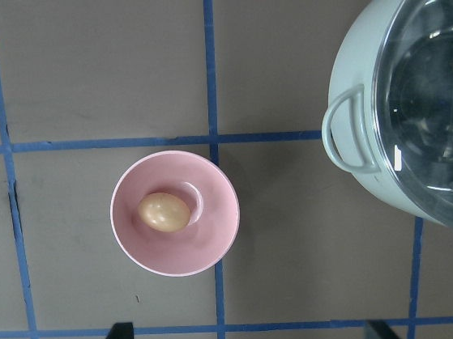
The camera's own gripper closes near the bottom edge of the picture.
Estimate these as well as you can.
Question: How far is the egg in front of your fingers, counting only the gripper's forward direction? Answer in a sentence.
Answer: Along the gripper's pointing direction, the egg lies ahead of the fingertips by 0.249 m.

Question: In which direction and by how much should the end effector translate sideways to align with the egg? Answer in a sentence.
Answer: The horizontal offset in the image from the tool tip to the egg is 0.071 m left.

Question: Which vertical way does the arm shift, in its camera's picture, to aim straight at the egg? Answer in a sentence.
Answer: In the camera picture, the vertical way to aim at the egg is up.

